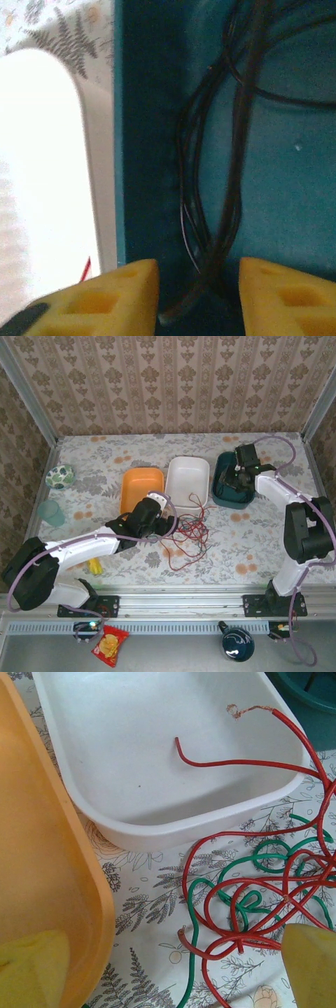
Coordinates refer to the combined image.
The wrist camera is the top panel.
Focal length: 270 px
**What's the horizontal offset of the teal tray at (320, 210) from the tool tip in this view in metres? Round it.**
right: 0.07 metres

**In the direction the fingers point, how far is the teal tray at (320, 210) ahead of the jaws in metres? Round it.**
roughly 0.06 metres

